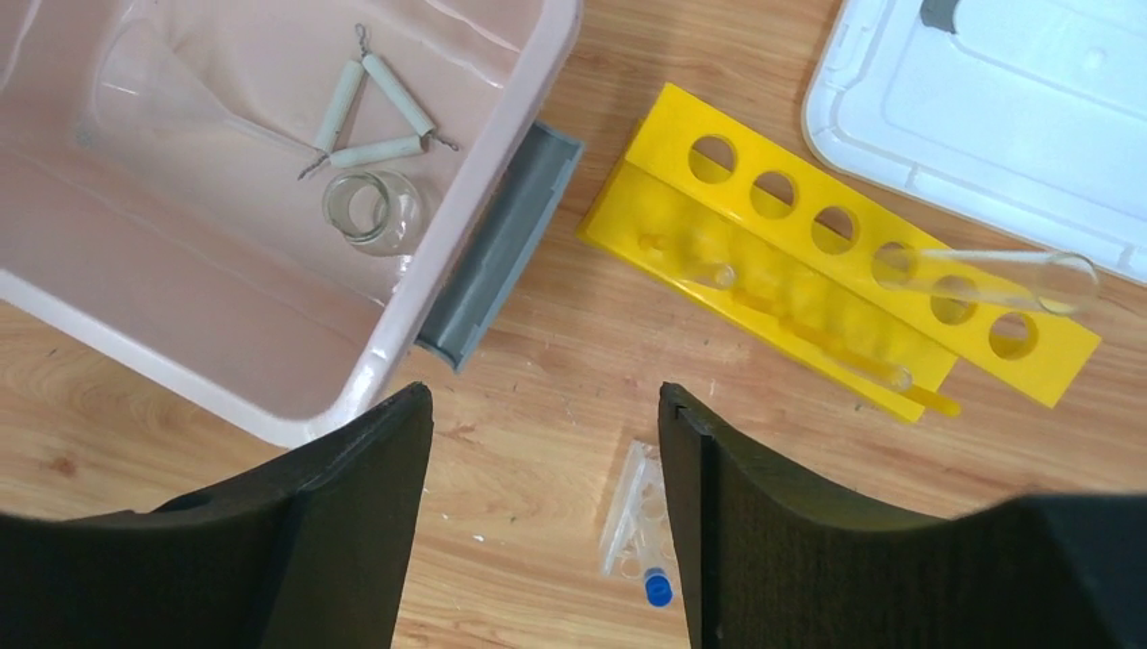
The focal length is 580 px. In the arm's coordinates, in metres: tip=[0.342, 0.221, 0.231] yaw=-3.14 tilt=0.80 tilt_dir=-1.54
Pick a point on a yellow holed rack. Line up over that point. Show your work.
Yellow holed rack: pixel (743, 267)
Where the gripper would land: (569, 331)
Error right in the picture ≈ 0.102 m
Error up in the picture ≈ 0.039 m
Picture right, in the arm's axes = (cos(yaw), sin(yaw)) = (cos(-3.14), sin(-3.14)) = (-1.000, -0.002)
Picture up, in the arm's axes = (-sin(yaw), cos(yaw)) = (0.002, -1.000)
Move = error right * picture right + error up * picture up = 0.102 * (-1.000, -0.002) + 0.039 * (0.002, -1.000) = (-0.102, -0.039) m
Target = tip + move = (0.342, 0.221) + (-0.102, -0.039) = (0.240, 0.182) m
Distance to move = sqrt((-0.102)^2 + (-0.039)^2) = 0.109 m
Lined up before the move (within 0.02 m)? 0.109 >= 0.02, so no
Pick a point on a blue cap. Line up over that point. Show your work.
Blue cap: pixel (659, 588)
Where the gripper would land: (569, 331)
Error right in the picture ≈ 0.048 m
Error up in the picture ≈ -0.122 m
Picture right, in the arm's axes = (cos(yaw), sin(yaw)) = (cos(-3.14), sin(-3.14)) = (-1.000, -0.002)
Picture up, in the arm's axes = (-sin(yaw), cos(yaw)) = (0.002, -1.000)
Move = error right * picture right + error up * picture up = 0.048 * (-1.000, -0.002) + (-0.122) * (0.002, -1.000) = (-0.048, 0.122) m
Target = tip + move = (0.342, 0.221) + (-0.048, 0.122) = (0.294, 0.343) m
Distance to move = sqrt((-0.048)^2 + 0.122^2) = 0.131 m
Lined up before the move (within 0.02 m)? 0.131 >= 0.02, so no
